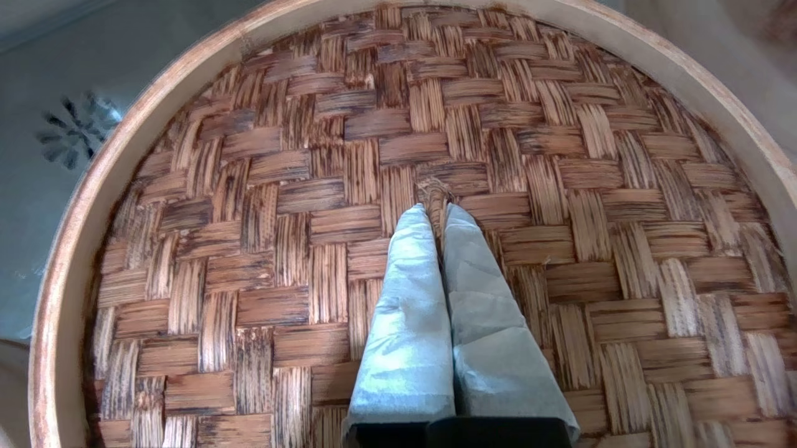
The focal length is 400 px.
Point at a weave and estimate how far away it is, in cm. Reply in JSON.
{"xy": [281, 249], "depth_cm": 15.6}
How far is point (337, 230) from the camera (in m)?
0.158
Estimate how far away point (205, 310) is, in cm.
14.9
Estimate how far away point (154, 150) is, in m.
0.176
